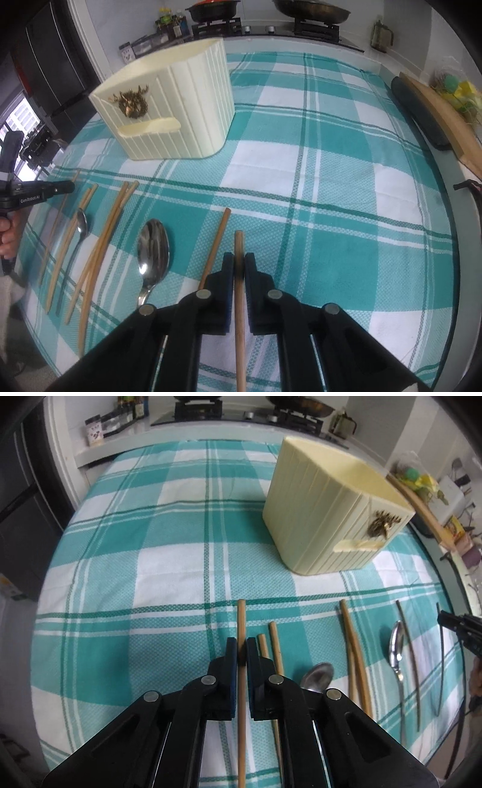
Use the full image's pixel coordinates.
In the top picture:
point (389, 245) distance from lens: 0.139 m
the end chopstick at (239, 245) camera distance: 0.133 m
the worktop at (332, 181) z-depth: 0.183 m
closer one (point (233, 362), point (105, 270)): point (233, 362)
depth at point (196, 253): 0.165 m
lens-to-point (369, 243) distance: 0.145 m
